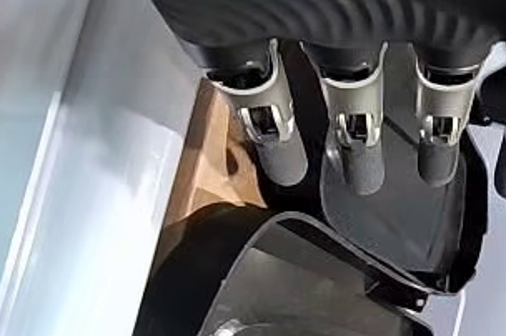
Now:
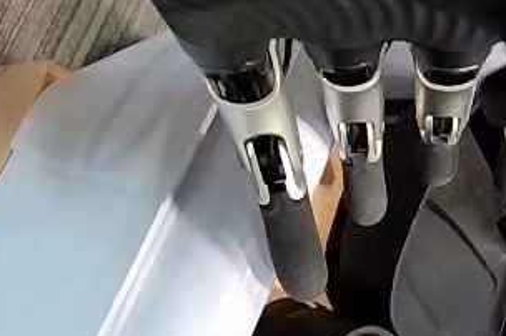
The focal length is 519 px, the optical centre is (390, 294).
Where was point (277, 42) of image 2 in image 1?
on the gripper
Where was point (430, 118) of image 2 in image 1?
on the gripper
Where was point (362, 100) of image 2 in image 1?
on the gripper
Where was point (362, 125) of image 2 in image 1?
on the gripper
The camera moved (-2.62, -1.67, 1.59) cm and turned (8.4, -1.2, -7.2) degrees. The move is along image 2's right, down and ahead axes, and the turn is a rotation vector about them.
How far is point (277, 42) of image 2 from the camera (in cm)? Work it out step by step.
Match in image 1: it moves with the camera, so can't triangulate
Depth by eye: about 10.3 cm
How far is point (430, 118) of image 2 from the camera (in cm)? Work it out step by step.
Match in image 1: it moves with the camera, so can't triangulate
Depth by eye: about 15.6 cm
